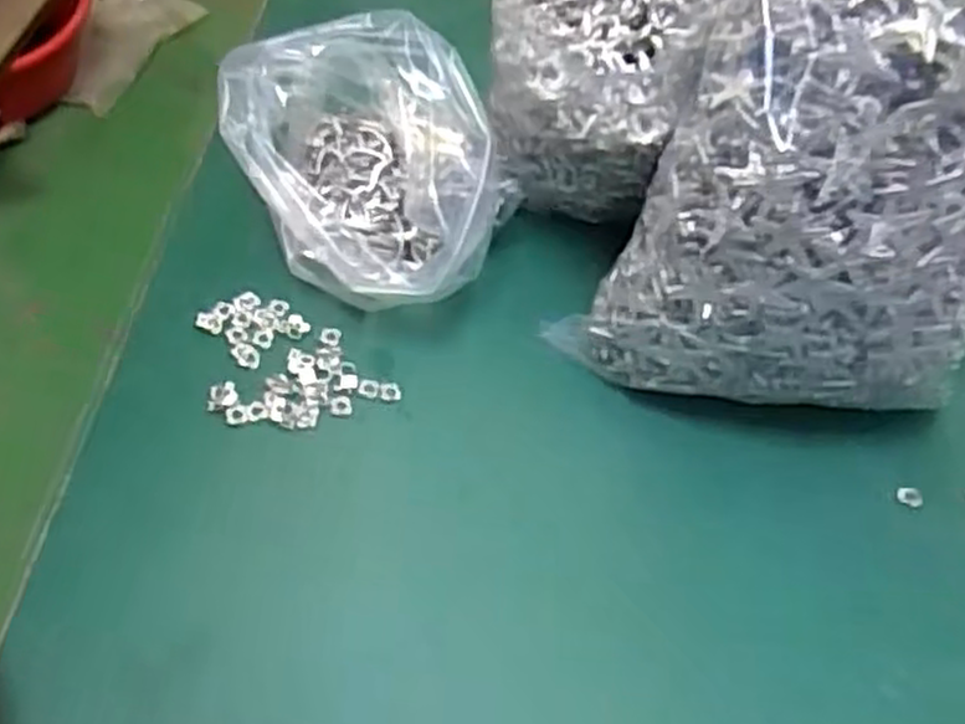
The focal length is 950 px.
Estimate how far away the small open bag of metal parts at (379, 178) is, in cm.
50.4
